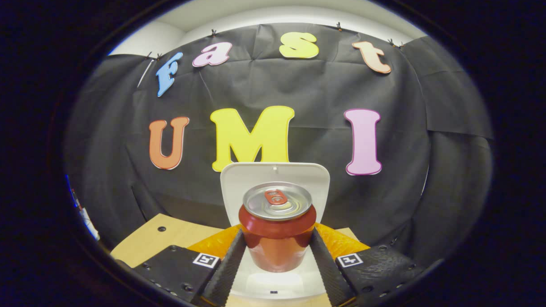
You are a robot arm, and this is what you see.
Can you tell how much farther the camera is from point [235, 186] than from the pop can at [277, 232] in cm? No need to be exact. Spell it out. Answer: fourteen centimetres
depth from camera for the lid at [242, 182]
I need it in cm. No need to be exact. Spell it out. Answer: twenty-three centimetres
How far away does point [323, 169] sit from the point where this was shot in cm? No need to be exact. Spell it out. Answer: twenty-two centimetres
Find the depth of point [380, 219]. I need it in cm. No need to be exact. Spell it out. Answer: fifty centimetres
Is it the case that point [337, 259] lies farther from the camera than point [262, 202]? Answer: no
